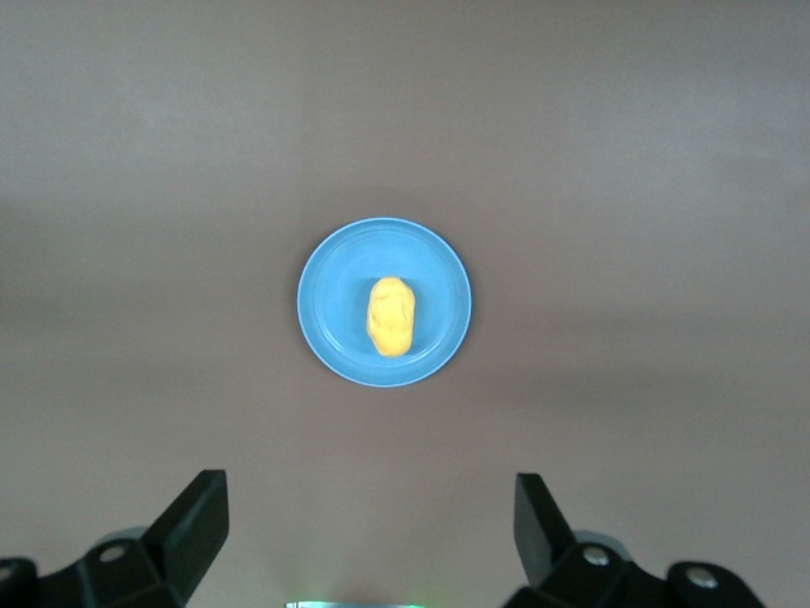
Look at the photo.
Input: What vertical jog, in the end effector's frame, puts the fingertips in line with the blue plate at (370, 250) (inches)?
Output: Up: 3.0in.
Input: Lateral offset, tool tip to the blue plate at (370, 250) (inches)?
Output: Left: 1.1in.
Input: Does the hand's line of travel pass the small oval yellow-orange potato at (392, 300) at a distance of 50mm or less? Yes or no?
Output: Yes.
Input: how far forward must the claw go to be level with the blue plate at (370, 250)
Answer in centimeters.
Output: 41.2cm.
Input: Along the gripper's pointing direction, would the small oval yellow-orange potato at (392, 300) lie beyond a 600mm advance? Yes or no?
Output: No.
